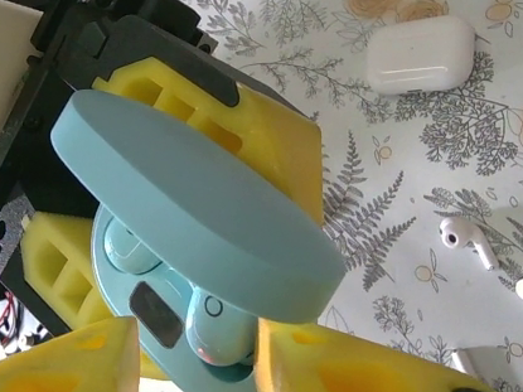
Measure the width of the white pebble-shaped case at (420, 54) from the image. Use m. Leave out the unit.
0.042
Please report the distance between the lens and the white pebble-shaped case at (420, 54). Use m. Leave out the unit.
0.282
